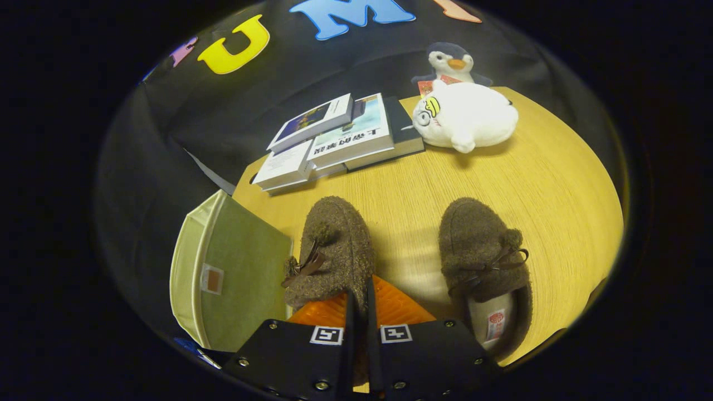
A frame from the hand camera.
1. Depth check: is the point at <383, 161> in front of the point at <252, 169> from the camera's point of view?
Yes
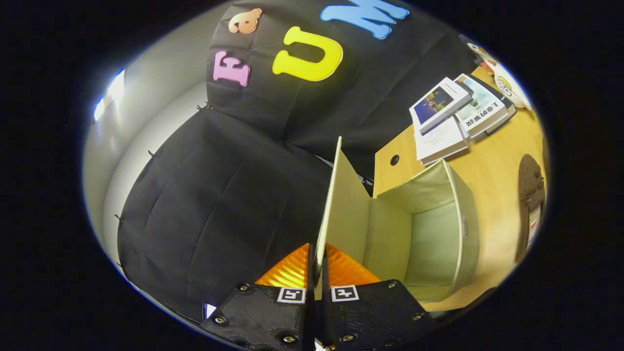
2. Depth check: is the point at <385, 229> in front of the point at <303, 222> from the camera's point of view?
Yes
